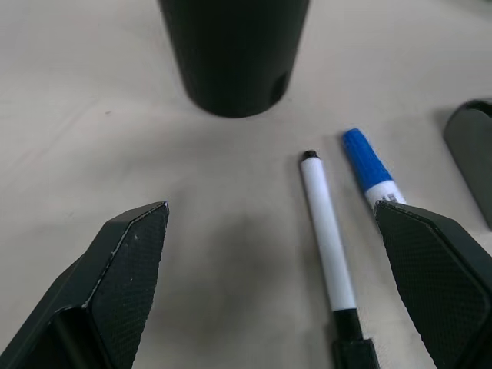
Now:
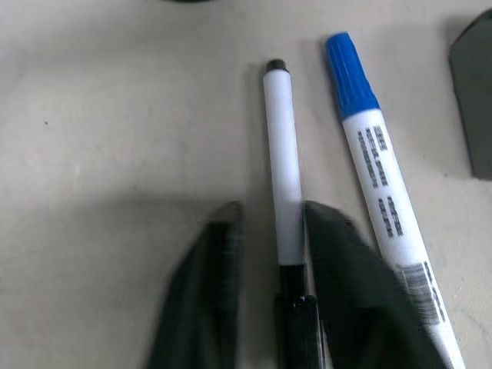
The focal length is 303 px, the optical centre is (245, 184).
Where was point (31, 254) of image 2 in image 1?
hidden
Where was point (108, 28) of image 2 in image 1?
[182, 138]
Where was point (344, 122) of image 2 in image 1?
[366, 192]
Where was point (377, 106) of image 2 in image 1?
[390, 178]
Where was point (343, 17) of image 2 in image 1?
[354, 117]
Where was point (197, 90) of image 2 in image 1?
[249, 176]
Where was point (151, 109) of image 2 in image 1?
[215, 192]
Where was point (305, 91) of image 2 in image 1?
[333, 172]
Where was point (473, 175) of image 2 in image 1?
[490, 230]
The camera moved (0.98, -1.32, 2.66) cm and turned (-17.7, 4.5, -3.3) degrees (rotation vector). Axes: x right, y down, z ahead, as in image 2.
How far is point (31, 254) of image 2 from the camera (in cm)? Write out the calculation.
Match in image 1: hidden, so can't triangulate
Depth by eye ≈ 9.5 cm
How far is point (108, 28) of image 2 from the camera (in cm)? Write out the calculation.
Match in image 1: (182, 138)
Lens distortion: small
Without the rotation = (182, 138) rotated by (17.7, -4.5, 3.3) degrees = (154, 27)
Shift in x = 154 - 108 = 46 px
Pixels from centre = 154 - 245 = -91 px
Depth = (focal length × move right - pixels from centre × move ahead) / shift = (303 × 0.98 - (-91) × 2.66) / 46 = (296.94 - (-242.06)) / 46 = 539 / 46 = 11.7 cm
